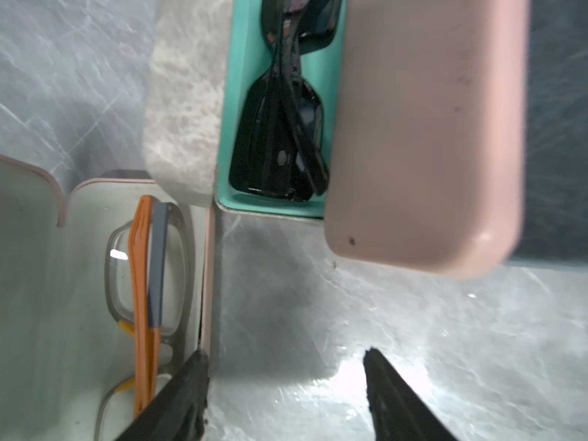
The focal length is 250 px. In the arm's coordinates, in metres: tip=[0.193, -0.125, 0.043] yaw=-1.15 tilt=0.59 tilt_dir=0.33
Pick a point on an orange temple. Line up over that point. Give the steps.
Orange temple: pixel (141, 275)
Where the gripper would land: (287, 330)
Gap right in the image: about -0.068 m
Gap up in the image: about 0.029 m
Image right, in the arm's axes = (cos(yaw), sin(yaw)) = (cos(-1.15), sin(-1.15)) = (0.408, -0.913)
Image up, in the arm's axes = (-sin(yaw), cos(yaw)) = (0.913, 0.408)
Move = gap right * image right + gap up * image up = -0.068 * (0.408, -0.913) + 0.029 * (0.913, 0.408) = (-0.001, 0.074) m
Goal = tip + move = (0.193, -0.125) + (-0.001, 0.074) = (0.192, -0.051) m
Length of the move = sqrt((-0.001)^2 + 0.074^2) = 0.074 m
Already lined up (within 0.02 m)? 0.074 >= 0.02, so no
